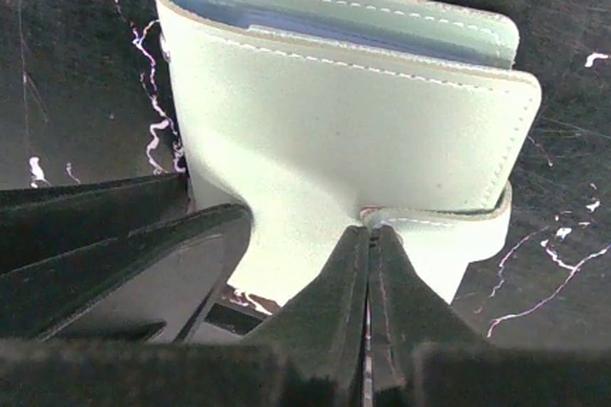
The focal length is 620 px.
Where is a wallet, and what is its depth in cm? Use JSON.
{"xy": [356, 101], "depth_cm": 13.1}
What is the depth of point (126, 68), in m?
0.155
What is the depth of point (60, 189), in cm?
15.7
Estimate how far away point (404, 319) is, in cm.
8.8
